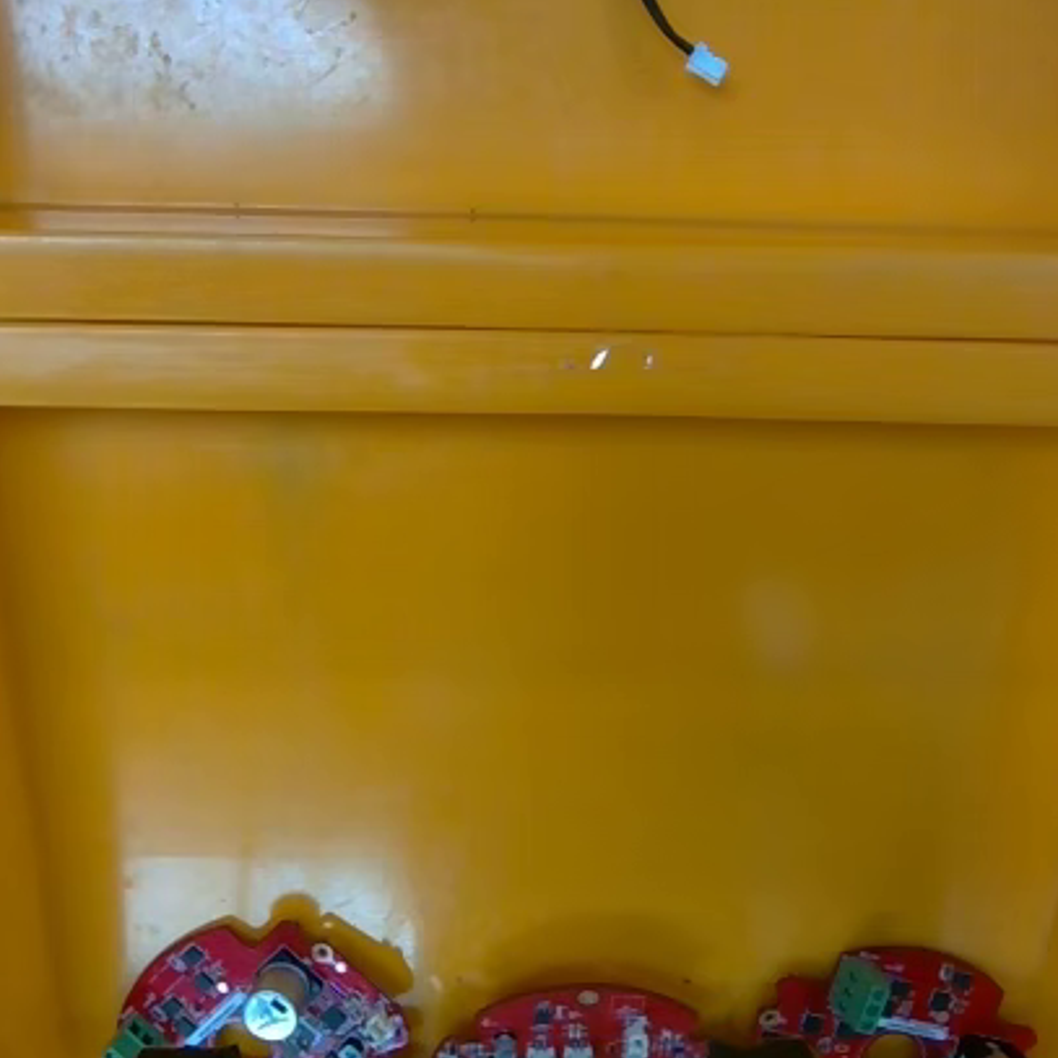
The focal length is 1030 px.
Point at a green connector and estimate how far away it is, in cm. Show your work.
Pixel: (859, 996)
Opposite edges: (847, 1024), (871, 963)
Size in the image = √((871 − 847)² + (1024 − 963)²) = 66 px
Actual size ≈ 1.9 cm
Distance from the camera = focal length × actual size ÷ size in the image = 1030 × 1.9 ÷ 66 = 29.7 cm
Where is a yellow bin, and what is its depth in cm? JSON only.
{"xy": [417, 443], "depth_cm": 25.3}
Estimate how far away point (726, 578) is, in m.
0.27
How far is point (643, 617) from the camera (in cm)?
26.9
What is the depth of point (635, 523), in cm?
26.1
